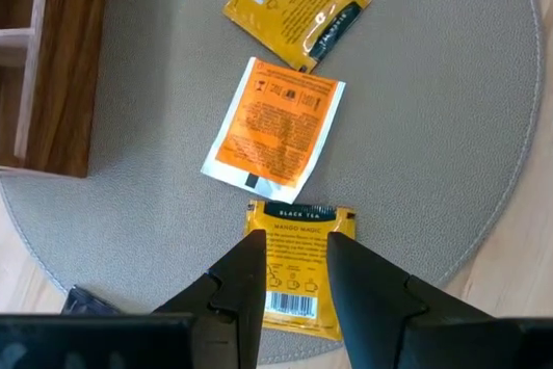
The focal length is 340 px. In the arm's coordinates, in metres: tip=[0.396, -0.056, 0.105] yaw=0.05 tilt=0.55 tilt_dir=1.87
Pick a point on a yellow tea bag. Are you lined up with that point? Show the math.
Yellow tea bag: at (297, 272)
Where the gripper would land: (313, 250)
Gap right in the image ≈ -0.010 m
Gap up in the image ≈ -0.013 m
Image right, in the arm's axes = (cos(yaw), sin(yaw)) = (cos(0.05), sin(0.05)) = (0.999, 0.050)
Image up, in the arm's axes = (-sin(yaw), cos(yaw)) = (-0.050, 0.999)
Move = gap right * image right + gap up * image up = -0.010 * (0.999, 0.050) + (-0.013) * (-0.050, 0.999) = (-0.009, -0.013) m
New position = tip + move = (0.396, -0.056) + (-0.009, -0.013) = (0.387, -0.069) m
Distance to move = sqrt((-0.009)^2 + (-0.013)^2) = 0.016 m
Lined up (within 0.02 m)? 0.016 < 0.02, so yes
